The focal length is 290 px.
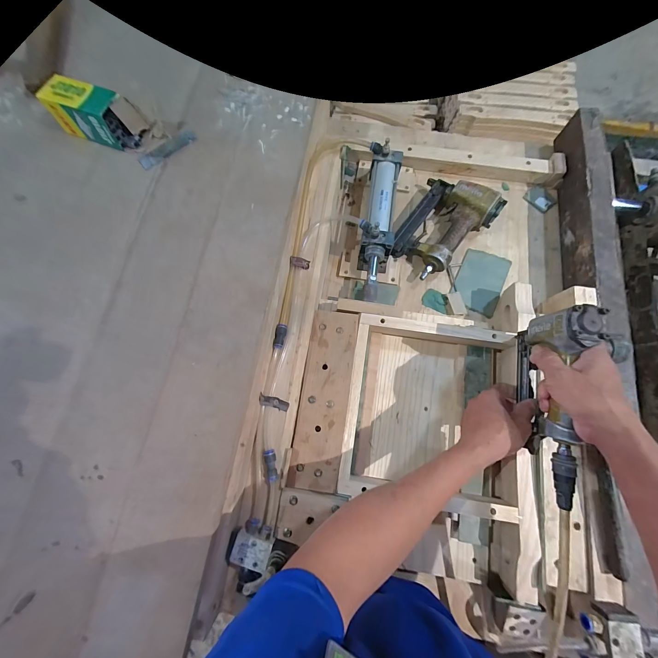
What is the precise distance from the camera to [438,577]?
47.1 centimetres

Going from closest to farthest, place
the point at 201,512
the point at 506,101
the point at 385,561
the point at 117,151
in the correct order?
the point at 385,561, the point at 201,512, the point at 117,151, the point at 506,101

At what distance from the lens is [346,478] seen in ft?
1.442

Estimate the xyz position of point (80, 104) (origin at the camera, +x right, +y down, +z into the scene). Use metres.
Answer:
(-0.363, -0.328, 0.420)

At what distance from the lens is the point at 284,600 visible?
0.246 m

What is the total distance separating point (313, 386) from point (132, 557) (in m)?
0.307

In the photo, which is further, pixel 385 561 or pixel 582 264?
pixel 582 264

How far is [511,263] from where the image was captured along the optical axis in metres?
0.602

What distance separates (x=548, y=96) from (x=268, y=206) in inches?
62.24

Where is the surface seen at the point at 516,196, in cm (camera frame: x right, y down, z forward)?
(42.1, -29.8, 64.3)

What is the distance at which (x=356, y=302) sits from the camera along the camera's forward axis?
1.657 ft

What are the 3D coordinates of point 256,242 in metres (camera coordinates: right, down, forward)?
(-0.110, -0.132, 0.436)

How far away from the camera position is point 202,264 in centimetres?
43.3

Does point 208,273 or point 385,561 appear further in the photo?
point 208,273

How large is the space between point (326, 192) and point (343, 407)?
0.398m

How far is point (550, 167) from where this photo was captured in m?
0.629

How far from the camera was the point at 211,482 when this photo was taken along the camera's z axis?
0.365 meters

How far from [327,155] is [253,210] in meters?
0.230

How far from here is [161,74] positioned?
526 millimetres

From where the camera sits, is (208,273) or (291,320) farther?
(291,320)

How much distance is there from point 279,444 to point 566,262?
25.89 inches

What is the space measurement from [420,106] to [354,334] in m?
1.502

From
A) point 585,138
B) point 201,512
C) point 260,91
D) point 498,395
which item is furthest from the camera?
point 585,138
